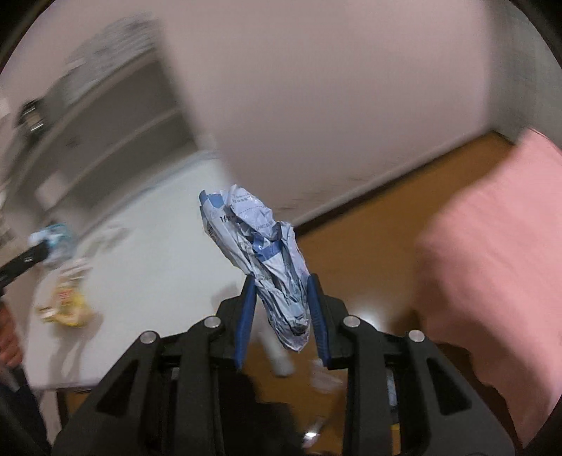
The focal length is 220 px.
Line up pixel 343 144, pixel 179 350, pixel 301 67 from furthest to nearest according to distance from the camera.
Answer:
pixel 343 144 → pixel 301 67 → pixel 179 350

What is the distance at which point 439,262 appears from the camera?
0.416 meters

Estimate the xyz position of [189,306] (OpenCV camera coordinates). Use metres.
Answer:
(-0.096, 0.078, 0.199)

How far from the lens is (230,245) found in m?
0.127

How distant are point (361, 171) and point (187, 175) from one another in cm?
82.8

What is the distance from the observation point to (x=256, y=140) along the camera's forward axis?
0.700m

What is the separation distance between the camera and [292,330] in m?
0.117

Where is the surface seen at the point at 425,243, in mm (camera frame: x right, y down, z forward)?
(373, 34, 472)

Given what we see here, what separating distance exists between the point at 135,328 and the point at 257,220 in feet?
0.678

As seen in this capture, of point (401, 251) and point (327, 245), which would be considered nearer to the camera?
point (401, 251)

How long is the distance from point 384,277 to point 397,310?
0.156 m

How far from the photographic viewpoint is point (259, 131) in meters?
0.682

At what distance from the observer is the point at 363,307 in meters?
0.752

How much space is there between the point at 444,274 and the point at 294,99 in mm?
697

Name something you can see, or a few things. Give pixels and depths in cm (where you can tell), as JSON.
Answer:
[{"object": "crumpled blue-and-white wrapper", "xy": [259, 252], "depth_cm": 12.6}, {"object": "yellow snack packet", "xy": [66, 301]}, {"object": "brown floor", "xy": [368, 252], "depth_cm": 91.0}]

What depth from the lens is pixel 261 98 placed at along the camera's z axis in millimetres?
607

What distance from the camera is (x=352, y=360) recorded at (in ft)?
0.209

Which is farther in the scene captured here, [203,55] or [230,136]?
[230,136]
